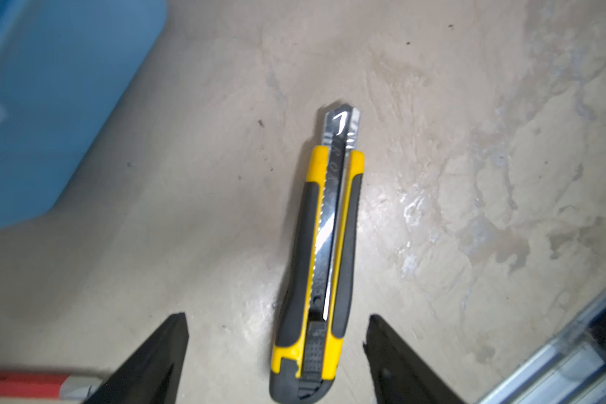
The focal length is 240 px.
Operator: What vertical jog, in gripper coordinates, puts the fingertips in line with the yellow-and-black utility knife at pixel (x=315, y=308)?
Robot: Down 2.6 cm.
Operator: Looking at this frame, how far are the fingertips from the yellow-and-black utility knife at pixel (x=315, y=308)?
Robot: 4.6 cm.
